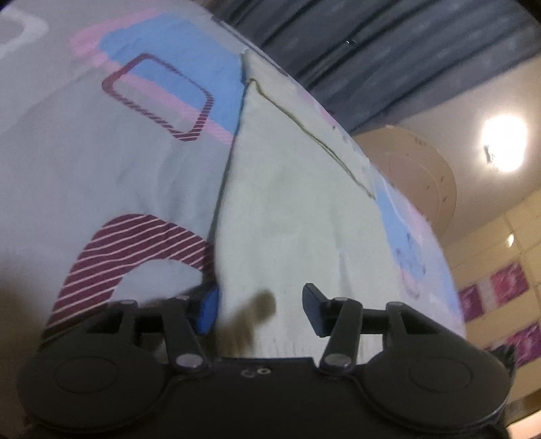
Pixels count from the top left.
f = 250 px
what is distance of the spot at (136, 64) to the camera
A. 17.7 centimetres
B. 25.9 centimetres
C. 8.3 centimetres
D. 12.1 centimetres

A

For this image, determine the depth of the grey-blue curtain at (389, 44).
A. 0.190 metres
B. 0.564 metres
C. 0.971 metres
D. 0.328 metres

C

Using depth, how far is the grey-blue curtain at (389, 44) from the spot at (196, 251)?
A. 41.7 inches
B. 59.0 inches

B

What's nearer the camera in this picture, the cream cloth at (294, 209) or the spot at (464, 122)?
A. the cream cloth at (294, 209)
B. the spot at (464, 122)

A

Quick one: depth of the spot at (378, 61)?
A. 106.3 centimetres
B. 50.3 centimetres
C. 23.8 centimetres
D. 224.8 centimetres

A

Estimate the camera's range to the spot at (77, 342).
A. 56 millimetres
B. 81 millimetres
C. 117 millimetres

A

